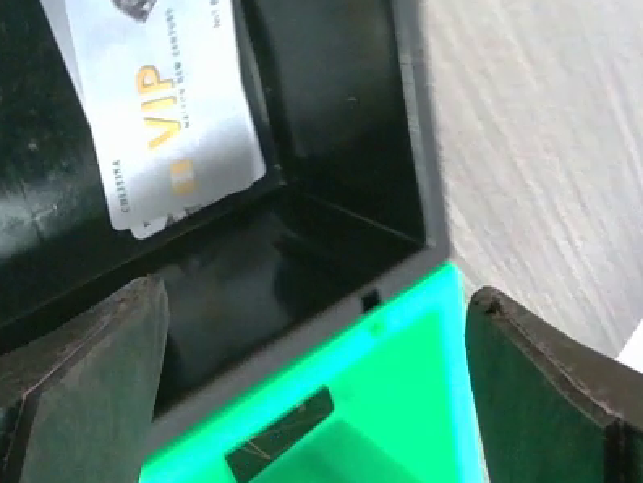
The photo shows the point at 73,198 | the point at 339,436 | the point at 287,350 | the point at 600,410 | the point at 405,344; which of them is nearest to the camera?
the point at 600,410

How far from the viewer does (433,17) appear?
0.952 feet

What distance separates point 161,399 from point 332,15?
0.11 metres

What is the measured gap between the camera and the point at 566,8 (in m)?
0.34

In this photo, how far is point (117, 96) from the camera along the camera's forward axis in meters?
0.22

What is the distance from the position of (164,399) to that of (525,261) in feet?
0.84

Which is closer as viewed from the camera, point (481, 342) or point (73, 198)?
point (481, 342)

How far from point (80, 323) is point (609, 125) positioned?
1.174 feet

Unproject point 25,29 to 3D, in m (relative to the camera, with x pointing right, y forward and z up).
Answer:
(-0.084, 0.195, 0.060)

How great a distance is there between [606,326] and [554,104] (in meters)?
0.18

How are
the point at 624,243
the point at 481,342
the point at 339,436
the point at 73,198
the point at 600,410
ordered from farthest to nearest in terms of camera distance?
the point at 624,243, the point at 339,436, the point at 73,198, the point at 481,342, the point at 600,410

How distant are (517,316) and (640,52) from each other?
338 mm

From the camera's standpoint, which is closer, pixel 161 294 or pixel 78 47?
pixel 161 294

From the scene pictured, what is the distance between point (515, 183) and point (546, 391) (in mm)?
281

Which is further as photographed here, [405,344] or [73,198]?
[405,344]

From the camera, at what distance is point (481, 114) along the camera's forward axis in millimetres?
327

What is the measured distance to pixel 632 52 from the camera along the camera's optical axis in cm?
38.9

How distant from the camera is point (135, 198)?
0.754 ft

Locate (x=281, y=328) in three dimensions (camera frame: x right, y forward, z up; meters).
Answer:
(-0.011, 0.198, -0.024)

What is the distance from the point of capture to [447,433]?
0.833 feet

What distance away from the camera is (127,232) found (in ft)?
0.76

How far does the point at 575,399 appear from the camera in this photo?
8.4 cm

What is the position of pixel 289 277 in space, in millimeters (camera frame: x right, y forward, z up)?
(-10, 216, -11)
